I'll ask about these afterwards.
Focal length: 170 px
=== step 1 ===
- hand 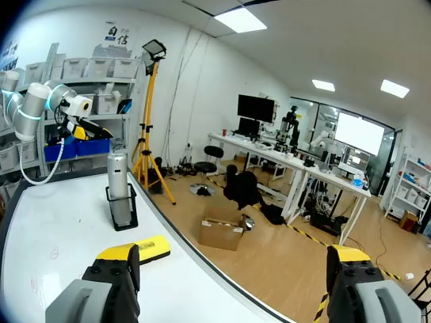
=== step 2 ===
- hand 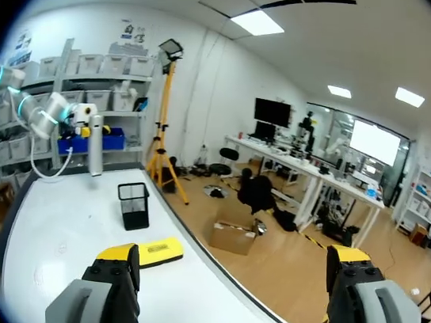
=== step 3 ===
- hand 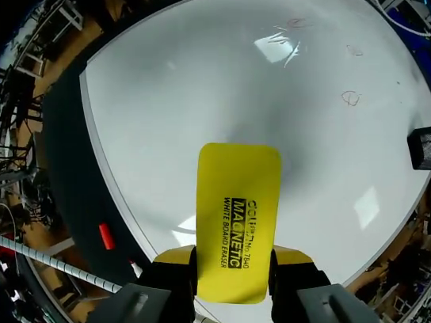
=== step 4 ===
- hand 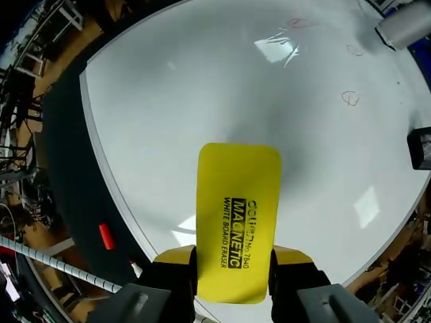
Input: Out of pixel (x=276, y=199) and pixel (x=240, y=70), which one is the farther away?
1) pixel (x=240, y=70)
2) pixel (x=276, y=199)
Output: 1) pixel (x=240, y=70)
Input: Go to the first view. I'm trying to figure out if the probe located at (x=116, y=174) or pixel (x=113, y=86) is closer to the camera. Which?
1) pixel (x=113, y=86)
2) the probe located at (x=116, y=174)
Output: 2) the probe located at (x=116, y=174)
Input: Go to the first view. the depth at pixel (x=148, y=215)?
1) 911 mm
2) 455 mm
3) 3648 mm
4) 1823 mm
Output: 2) 455 mm
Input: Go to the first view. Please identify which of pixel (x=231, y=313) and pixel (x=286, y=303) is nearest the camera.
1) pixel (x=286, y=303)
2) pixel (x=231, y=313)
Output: 2) pixel (x=231, y=313)
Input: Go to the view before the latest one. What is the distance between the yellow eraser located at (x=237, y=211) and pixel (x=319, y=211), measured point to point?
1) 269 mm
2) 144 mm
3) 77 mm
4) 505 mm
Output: 2) 144 mm
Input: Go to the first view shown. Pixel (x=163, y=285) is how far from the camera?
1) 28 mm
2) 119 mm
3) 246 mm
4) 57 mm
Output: 3) 246 mm
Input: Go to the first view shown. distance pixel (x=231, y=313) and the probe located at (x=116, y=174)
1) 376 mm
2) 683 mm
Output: 1) 376 mm
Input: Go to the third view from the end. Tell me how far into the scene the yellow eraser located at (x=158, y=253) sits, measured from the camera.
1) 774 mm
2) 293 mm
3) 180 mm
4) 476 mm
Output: 2) 293 mm
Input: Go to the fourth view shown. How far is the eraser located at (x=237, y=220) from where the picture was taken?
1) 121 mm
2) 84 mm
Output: 2) 84 mm
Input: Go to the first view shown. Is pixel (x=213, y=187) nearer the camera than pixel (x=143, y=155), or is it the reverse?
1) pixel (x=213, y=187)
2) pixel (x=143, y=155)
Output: 2) pixel (x=143, y=155)
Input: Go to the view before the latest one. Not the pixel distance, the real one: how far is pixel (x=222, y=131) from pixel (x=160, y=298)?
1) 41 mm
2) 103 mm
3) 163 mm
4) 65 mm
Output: 3) 163 mm
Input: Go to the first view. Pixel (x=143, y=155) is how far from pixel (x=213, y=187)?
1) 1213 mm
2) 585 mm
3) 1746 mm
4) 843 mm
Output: 1) 1213 mm
